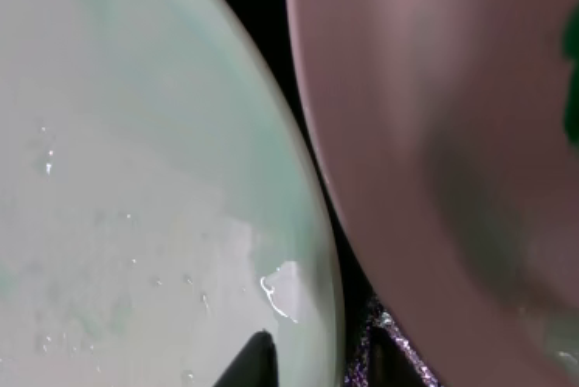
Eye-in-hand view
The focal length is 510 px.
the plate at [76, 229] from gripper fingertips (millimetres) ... 68
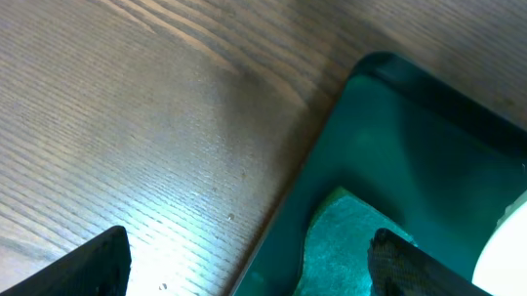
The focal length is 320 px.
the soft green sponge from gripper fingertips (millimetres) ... 158
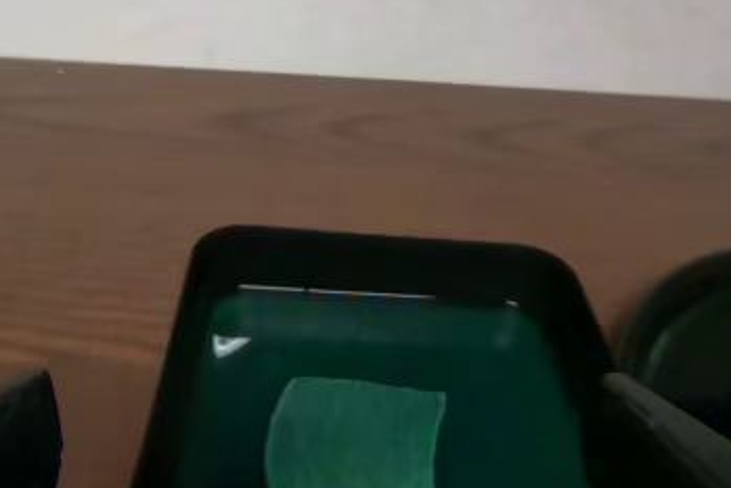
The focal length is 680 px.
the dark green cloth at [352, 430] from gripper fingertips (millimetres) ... 175
